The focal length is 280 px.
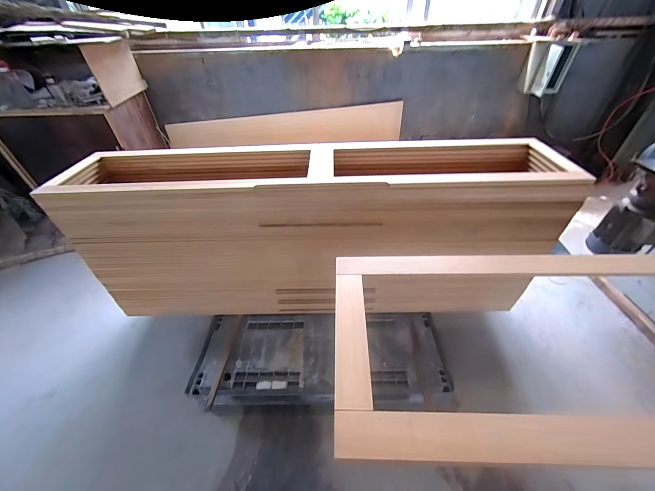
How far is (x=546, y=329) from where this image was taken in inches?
60.54

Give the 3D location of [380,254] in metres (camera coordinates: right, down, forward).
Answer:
(0.216, 0.037, 1.137)

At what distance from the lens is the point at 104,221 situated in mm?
1184

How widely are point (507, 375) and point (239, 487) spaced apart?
1.291m

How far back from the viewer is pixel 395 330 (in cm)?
139.5

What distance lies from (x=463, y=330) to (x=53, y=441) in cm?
196.3

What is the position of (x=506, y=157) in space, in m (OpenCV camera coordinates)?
(0.802, -0.394, 1.240)

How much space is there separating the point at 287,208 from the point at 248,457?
1.027 meters

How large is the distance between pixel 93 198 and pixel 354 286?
1.184 meters

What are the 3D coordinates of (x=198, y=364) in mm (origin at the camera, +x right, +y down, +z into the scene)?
(-599, 556, 1286)

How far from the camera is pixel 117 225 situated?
48.11 inches

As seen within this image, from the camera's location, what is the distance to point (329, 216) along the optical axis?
103.7 centimetres

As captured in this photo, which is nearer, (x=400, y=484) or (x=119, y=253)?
(x=400, y=484)

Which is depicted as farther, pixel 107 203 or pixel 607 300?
pixel 607 300

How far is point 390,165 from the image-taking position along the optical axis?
128.6 cm

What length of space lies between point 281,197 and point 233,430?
1.017 m

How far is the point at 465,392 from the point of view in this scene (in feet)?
4.246

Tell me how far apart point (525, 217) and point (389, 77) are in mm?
1925

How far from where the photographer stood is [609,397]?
128.0 centimetres

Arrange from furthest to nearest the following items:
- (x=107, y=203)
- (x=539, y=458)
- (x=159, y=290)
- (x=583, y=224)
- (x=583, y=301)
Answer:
(x=583, y=224)
(x=583, y=301)
(x=159, y=290)
(x=107, y=203)
(x=539, y=458)

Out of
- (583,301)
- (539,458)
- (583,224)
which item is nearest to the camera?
(539,458)

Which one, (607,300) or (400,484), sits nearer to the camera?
(400,484)

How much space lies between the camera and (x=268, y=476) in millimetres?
1089
